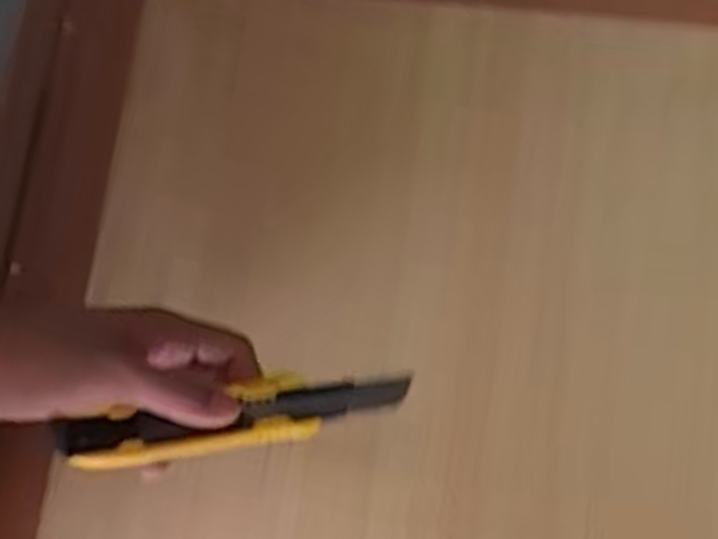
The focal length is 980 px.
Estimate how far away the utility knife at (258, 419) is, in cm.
48.8
